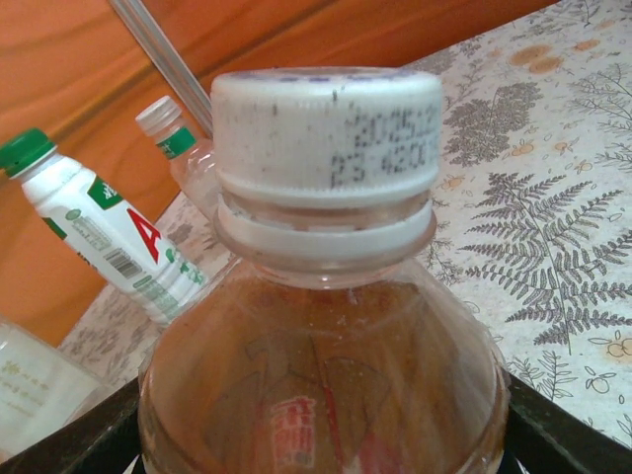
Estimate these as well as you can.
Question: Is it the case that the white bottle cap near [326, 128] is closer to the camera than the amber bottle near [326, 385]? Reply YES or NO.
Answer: YES

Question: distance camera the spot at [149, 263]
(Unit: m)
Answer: It's roughly 0.330 m from the lens.

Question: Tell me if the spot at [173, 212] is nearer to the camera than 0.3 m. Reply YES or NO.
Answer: NO

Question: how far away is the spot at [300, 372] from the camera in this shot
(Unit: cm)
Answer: Somewhere near 6.0 cm.

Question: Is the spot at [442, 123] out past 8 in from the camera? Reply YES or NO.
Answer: YES

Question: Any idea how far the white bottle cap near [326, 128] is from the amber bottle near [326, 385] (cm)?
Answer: Looks like 3.9 cm.

